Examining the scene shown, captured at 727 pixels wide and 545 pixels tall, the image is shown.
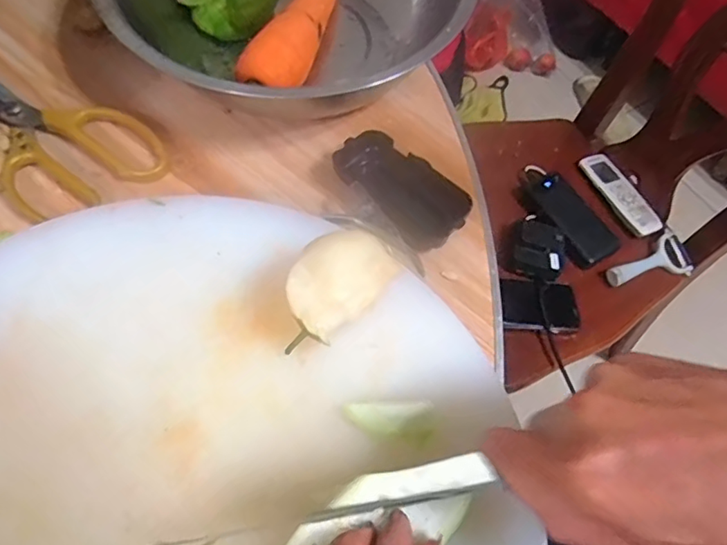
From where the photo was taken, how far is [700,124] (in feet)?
2.492

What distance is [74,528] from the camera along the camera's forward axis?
0.289 metres

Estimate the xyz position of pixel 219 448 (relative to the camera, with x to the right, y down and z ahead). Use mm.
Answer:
(-81, 99, 310)

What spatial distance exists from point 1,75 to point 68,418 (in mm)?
326

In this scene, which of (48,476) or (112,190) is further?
(112,190)

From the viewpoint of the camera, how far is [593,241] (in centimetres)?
77.9

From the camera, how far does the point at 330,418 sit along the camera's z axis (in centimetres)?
31.8

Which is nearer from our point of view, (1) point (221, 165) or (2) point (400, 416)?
(2) point (400, 416)

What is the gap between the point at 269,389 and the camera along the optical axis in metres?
0.328

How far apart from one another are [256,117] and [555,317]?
47.2cm

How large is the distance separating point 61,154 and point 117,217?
0.103 meters

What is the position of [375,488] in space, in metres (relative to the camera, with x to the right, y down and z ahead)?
(0.005, 0.094, 0.237)

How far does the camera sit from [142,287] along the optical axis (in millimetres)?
355

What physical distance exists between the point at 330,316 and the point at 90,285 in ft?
0.529

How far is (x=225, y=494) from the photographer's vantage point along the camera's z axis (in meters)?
0.294

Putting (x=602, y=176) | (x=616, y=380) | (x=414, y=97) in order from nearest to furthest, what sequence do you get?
(x=616, y=380) → (x=414, y=97) → (x=602, y=176)

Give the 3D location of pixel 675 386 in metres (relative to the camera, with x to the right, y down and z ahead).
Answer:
(0.126, 0.046, 0.215)

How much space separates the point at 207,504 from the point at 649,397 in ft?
0.734

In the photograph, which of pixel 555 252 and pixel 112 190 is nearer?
pixel 112 190

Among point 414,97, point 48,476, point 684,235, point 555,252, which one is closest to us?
point 48,476

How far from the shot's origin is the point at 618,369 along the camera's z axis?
0.762 feet

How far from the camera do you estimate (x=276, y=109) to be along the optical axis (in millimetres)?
470

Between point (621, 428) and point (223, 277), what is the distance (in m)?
0.250
